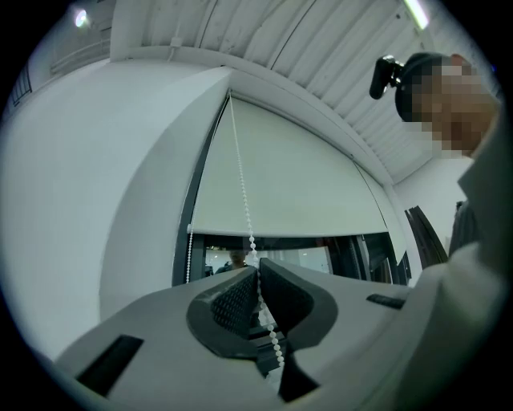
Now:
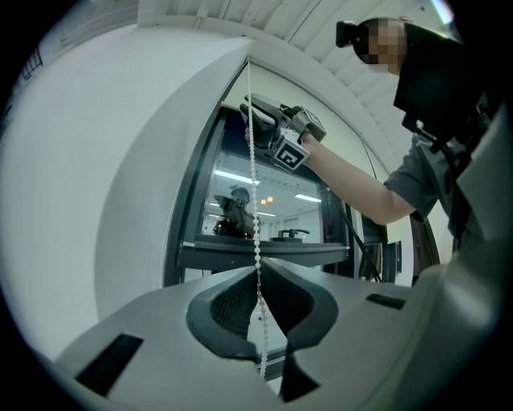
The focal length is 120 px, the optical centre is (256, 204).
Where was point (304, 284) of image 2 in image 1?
on the gripper
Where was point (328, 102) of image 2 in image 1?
[317, 131]
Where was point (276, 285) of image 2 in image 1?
on the gripper
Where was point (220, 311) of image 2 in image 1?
on the gripper
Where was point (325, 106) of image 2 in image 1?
[314, 136]
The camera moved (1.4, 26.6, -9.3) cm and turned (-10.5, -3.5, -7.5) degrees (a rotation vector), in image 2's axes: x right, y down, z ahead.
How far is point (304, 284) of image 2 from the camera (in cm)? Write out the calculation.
Match in image 1: it moves with the camera, so can't triangulate
Depth by eye ≈ 6.3 cm
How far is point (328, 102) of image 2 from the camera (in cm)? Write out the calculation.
Match in image 1: (317, 131)
Lens distortion: too large to triangulate
Depth by eye ≈ 97.0 cm
